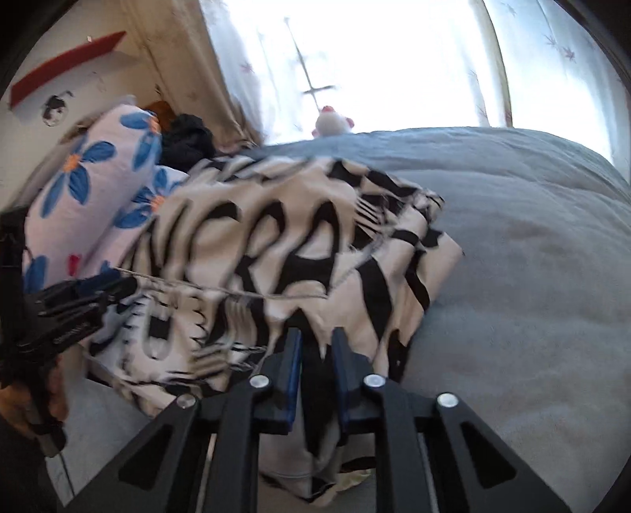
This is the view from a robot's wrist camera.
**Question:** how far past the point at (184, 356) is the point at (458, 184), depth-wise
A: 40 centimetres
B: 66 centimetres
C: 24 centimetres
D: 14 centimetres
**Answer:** C

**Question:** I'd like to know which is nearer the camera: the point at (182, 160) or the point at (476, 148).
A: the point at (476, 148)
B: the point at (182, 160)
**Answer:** A

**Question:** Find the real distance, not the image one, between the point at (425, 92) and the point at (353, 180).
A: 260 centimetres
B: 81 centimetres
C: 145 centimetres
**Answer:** B

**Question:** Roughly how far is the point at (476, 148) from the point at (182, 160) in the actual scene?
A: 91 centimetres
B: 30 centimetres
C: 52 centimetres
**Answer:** A

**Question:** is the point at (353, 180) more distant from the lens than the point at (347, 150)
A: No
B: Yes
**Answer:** A

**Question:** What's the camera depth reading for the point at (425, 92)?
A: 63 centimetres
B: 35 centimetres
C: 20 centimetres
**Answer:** A

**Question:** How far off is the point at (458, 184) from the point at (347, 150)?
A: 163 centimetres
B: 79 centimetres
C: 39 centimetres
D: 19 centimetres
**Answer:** C

